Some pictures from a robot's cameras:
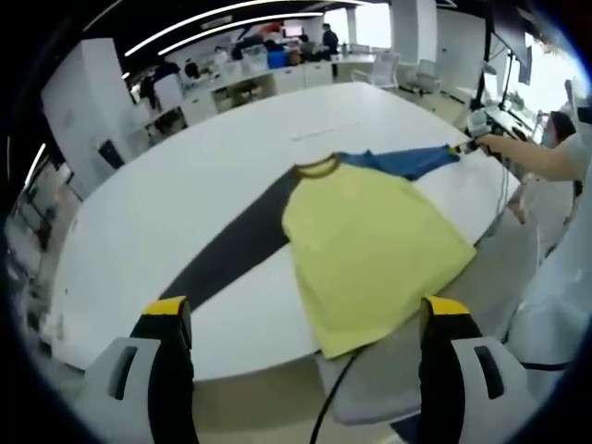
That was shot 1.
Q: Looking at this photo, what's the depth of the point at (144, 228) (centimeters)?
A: 46.0
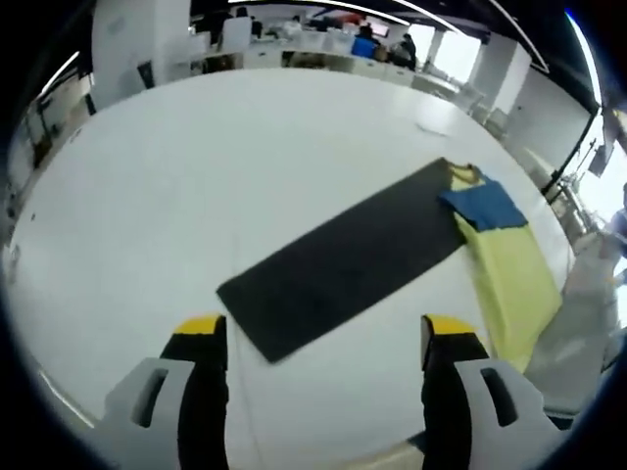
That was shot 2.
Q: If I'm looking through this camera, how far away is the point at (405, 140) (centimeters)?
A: 41.8
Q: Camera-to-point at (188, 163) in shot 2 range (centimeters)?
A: 27.2
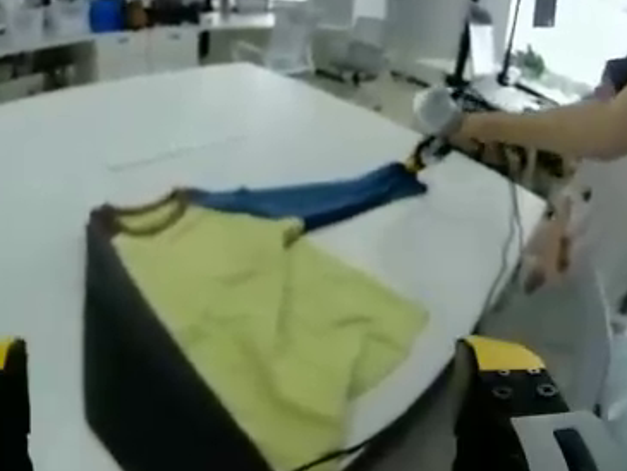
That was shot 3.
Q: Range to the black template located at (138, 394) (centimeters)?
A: 26.9
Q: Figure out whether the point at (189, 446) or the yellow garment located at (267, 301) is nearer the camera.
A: point at (189, 446)
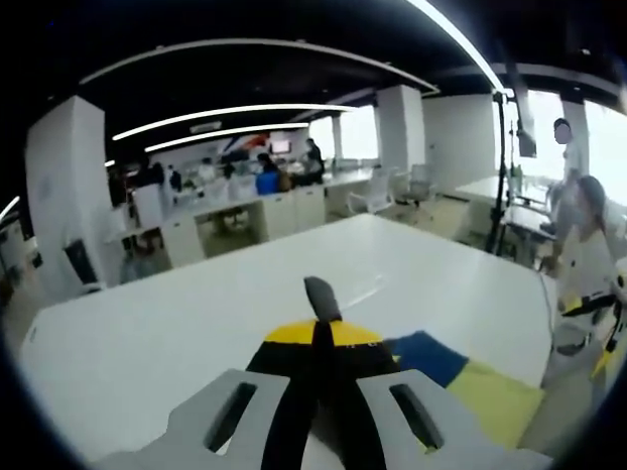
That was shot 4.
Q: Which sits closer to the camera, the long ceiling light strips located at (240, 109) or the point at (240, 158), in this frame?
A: long ceiling light strips located at (240, 109)
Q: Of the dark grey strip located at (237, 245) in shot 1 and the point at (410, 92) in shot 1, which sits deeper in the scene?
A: point at (410, 92) in shot 1
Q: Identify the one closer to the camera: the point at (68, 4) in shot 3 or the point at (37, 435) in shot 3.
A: point at (37, 435) in shot 3
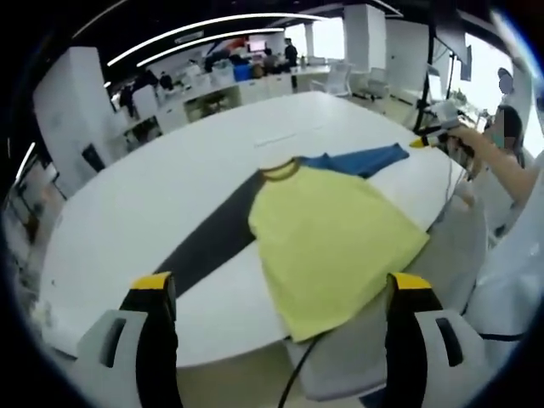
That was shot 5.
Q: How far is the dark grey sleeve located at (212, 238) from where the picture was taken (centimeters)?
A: 38.3
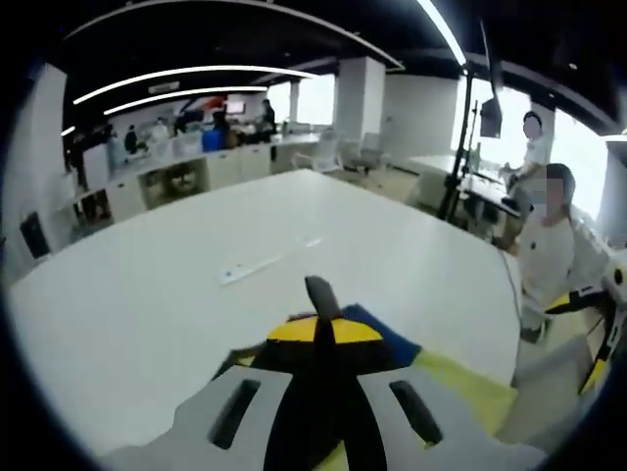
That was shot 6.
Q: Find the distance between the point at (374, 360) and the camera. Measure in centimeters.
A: 6.3
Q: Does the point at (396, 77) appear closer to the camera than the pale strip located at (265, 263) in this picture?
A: No
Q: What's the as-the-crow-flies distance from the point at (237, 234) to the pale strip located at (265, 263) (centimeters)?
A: 15.8
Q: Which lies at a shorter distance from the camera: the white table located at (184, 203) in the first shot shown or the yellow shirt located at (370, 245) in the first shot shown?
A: yellow shirt
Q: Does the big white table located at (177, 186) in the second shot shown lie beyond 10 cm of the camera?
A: Yes
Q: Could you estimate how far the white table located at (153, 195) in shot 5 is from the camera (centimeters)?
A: 51.9
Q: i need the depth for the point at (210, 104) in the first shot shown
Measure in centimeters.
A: 187.3
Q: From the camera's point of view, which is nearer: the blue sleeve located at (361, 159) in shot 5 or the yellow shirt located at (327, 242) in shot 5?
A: yellow shirt
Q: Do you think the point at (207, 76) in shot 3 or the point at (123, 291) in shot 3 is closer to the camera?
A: point at (123, 291) in shot 3
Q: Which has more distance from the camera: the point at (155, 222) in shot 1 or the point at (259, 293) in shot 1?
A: point at (155, 222) in shot 1
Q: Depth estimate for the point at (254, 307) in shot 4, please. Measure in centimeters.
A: 60.2
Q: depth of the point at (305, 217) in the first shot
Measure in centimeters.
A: 40.0
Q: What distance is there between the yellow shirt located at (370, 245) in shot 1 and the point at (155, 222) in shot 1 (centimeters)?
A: 58.1
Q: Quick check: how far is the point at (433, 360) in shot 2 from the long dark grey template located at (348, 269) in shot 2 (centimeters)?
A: 14.6
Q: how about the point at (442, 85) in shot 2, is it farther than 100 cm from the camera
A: Yes
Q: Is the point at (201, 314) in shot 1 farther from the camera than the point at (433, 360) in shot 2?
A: Yes
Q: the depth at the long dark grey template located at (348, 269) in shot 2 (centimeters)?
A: 21.0
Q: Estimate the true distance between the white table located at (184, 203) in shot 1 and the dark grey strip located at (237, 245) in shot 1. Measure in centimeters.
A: 25.6
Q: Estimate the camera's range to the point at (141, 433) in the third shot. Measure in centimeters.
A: 24.5
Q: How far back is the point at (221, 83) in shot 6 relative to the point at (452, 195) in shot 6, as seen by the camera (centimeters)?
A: 432.9
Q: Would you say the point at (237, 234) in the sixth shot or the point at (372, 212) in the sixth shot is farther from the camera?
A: point at (372, 212) in the sixth shot
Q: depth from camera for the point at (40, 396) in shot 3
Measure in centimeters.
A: 24.3
